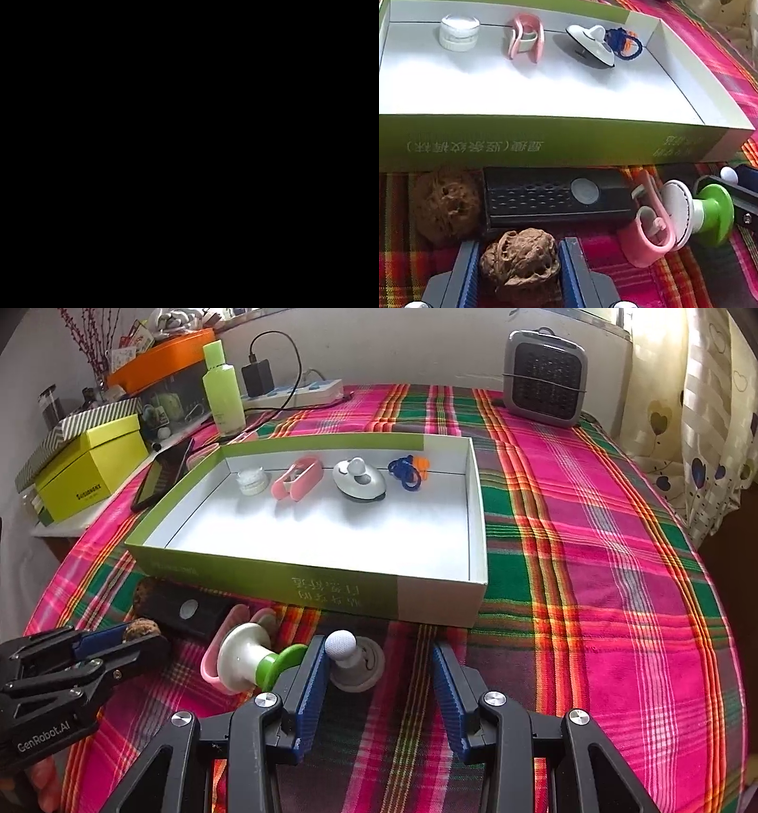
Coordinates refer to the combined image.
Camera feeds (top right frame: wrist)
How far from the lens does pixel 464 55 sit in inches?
8.01

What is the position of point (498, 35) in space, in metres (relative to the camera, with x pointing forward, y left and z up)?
(0.232, 0.051, 0.090)

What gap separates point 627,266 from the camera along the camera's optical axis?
0.145 m

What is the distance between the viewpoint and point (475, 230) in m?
0.115

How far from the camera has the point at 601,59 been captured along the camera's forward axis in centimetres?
23.3

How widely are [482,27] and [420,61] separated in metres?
0.068

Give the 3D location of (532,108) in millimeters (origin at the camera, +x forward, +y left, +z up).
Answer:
(190, 21, 27)

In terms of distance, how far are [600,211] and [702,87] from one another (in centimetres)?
17.2

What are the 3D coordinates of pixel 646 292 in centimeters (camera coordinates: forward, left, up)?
(13.8, -3.8, -6.3)

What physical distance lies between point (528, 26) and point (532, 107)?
0.079m

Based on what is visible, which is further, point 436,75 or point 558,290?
point 436,75

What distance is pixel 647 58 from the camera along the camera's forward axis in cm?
29.3

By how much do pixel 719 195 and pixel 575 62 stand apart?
0.144 m

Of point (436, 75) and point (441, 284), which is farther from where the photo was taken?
point (436, 75)

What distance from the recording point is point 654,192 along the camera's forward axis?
15.1 centimetres

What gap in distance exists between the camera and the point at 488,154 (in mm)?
138

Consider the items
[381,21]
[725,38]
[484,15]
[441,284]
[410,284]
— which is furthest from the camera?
[725,38]

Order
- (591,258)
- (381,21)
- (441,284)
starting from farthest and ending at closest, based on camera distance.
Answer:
(381,21) > (591,258) > (441,284)

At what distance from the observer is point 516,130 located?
0.133 metres

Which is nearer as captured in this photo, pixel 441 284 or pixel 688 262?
pixel 441 284

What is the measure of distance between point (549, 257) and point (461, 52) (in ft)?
0.515

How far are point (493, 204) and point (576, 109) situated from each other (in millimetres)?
104

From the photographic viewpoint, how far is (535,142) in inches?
5.58
